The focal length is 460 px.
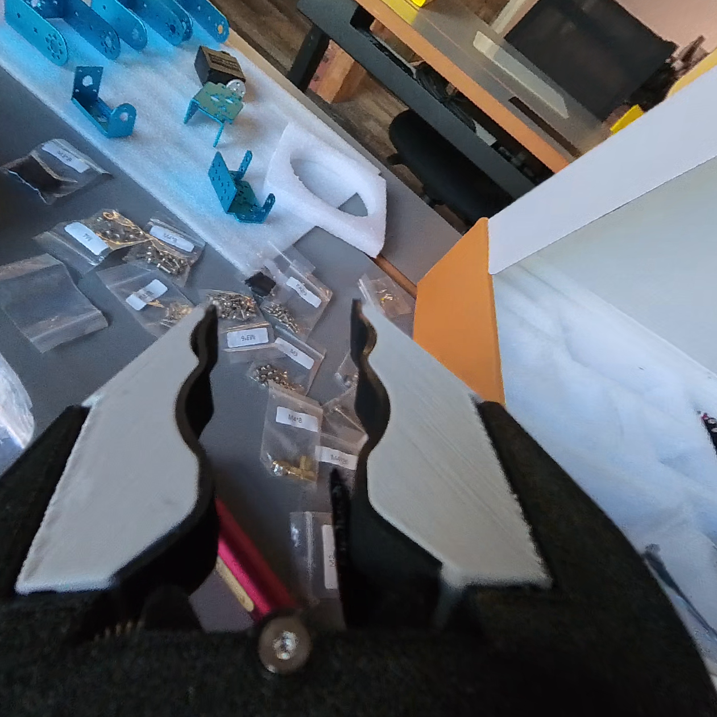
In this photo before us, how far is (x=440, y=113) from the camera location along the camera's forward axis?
1111mm

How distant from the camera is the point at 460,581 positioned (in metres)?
0.065

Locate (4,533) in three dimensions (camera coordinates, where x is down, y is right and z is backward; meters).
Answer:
(0.026, -0.053, -0.061)

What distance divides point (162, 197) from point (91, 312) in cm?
12.1

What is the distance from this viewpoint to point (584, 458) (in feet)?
1.057

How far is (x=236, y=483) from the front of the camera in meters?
0.237

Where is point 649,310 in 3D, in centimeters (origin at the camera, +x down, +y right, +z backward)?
(-4.1, 23.6, -42.7)

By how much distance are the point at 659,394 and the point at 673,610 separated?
43.6cm

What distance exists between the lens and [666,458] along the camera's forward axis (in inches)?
15.17

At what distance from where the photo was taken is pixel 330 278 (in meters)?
0.377

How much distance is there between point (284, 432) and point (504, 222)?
9.16 inches

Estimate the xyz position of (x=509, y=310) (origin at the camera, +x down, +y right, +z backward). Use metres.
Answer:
(-0.036, 0.108, -0.366)

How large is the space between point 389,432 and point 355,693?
44 mm

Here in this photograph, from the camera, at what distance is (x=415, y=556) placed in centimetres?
6.8

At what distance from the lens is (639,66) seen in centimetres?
161.6

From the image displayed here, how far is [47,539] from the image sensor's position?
0.061 m
